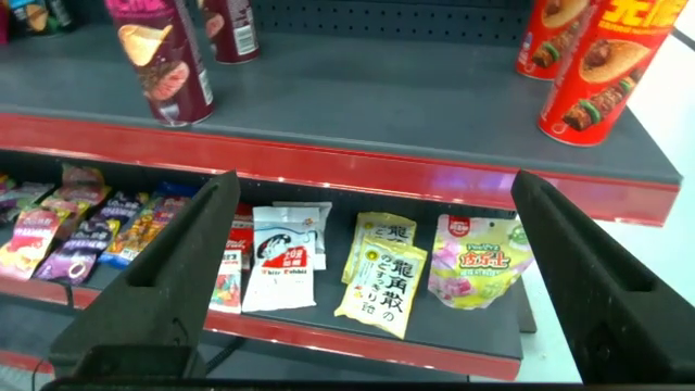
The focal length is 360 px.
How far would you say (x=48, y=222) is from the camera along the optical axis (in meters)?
0.809

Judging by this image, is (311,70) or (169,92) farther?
(311,70)

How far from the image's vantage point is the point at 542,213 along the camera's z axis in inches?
4.31

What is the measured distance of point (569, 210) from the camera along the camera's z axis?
10.3 centimetres

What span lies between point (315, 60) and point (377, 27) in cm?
12.8

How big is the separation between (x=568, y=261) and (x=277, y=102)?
1.226 feet

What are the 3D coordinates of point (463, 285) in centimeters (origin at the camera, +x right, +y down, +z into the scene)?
(21.1, 16.1, 65.5)

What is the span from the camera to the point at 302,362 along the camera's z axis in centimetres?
102.0

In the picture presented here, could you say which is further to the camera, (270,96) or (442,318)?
(442,318)

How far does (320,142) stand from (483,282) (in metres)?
0.448

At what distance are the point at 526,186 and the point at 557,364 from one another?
136.3 centimetres

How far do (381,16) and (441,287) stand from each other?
487 millimetres

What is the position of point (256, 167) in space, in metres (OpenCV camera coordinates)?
(-0.094, -0.030, 0.374)

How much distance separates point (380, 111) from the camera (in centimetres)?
40.4

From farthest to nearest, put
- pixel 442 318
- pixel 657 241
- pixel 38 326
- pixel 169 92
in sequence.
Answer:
pixel 657 241, pixel 38 326, pixel 442 318, pixel 169 92

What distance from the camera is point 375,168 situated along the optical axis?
1.157 ft

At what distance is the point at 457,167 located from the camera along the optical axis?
34.2cm

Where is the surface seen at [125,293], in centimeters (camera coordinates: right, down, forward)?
(-4.6, 2.0, 7.5)

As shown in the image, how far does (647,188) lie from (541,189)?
0.298 m

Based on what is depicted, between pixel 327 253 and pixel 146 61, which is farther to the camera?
pixel 327 253

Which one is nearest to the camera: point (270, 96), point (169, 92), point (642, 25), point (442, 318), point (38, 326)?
point (642, 25)

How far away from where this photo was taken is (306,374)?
99.8cm

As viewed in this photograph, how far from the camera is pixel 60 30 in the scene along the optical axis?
1.968 ft
